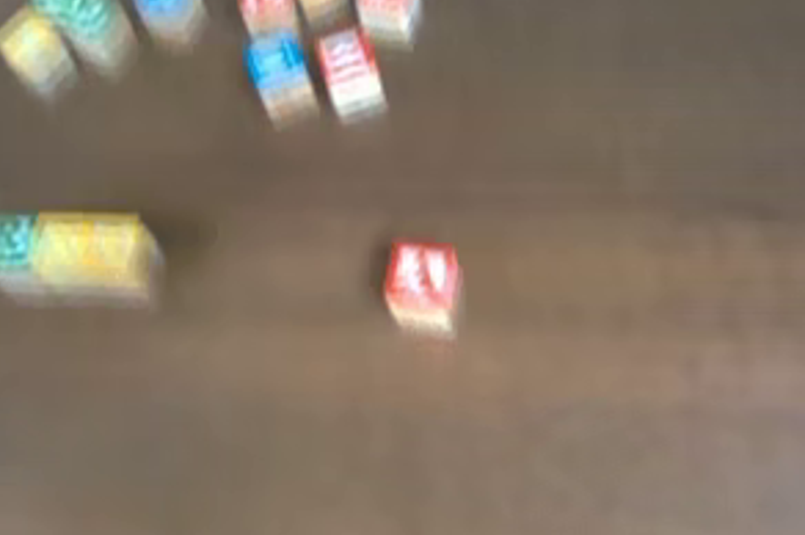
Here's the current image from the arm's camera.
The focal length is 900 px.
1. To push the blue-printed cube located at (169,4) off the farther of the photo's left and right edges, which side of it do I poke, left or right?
left
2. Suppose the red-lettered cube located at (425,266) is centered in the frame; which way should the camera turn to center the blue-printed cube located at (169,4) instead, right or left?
left
